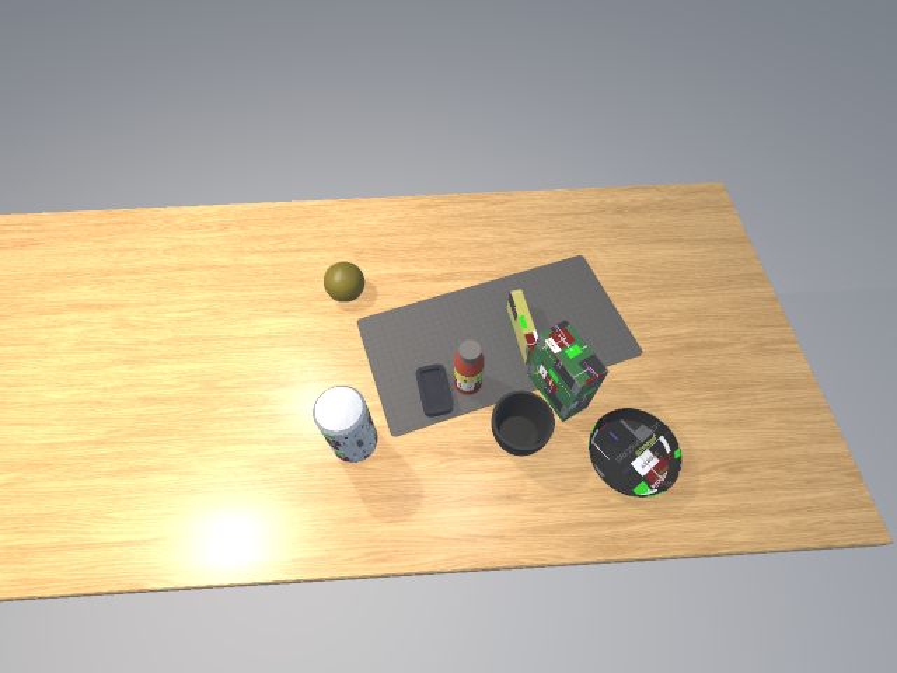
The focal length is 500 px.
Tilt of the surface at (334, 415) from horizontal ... 0 deg
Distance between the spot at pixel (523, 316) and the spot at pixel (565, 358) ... 13.9 centimeters
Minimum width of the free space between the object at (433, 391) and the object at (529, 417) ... 6.4 centimeters
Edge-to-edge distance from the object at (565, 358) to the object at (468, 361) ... 7.0 centimeters
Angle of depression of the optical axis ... 60 deg
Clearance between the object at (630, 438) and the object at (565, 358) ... 2.6 centimeters
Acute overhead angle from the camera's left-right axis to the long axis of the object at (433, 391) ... 77 deg
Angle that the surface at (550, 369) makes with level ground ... 90 deg
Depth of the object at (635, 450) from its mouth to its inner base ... 2.3 centimeters
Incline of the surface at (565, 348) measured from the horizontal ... 0 deg
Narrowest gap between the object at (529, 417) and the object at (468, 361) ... 4.6 centimeters
